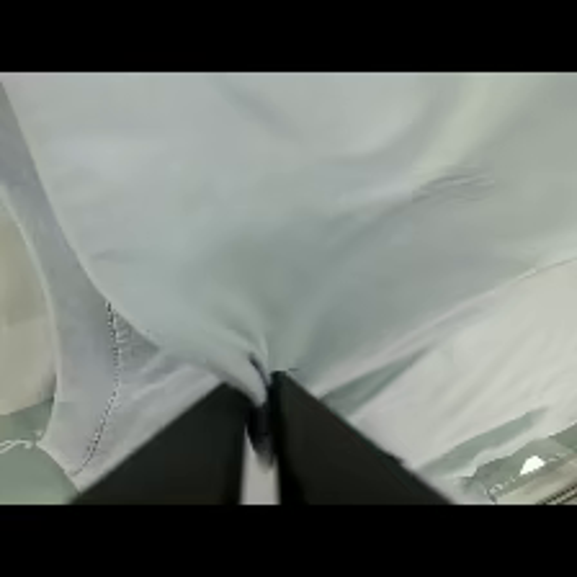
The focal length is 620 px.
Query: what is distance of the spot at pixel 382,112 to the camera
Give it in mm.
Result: 253 millimeters
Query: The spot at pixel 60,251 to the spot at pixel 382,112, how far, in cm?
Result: 14 centimeters
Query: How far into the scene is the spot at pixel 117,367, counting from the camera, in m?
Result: 0.25 meters
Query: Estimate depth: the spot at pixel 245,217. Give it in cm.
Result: 25 centimeters
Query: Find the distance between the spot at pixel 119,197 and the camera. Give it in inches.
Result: 9 inches
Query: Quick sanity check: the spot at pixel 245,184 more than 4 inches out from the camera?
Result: yes
